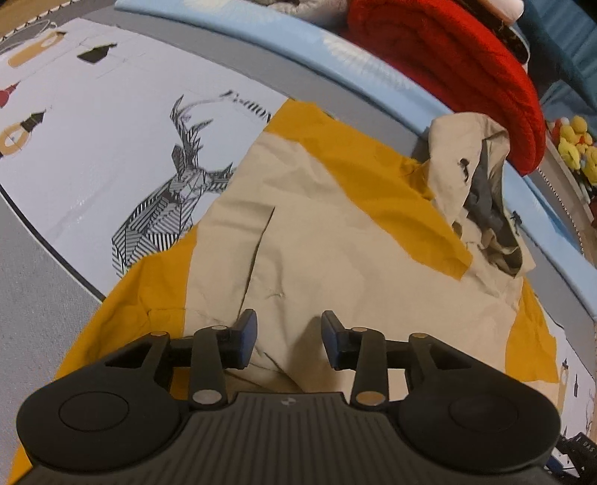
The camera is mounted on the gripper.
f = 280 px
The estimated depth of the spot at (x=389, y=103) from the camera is 16.4 inches.
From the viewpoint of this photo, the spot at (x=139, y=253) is 7.6 inches away.
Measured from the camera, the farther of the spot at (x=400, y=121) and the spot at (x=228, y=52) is the spot at (x=400, y=121).
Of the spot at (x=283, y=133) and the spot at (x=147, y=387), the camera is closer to the spot at (x=147, y=387).
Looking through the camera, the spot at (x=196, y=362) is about 3.0 inches away.
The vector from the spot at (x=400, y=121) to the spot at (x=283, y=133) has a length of 11.2 inches.
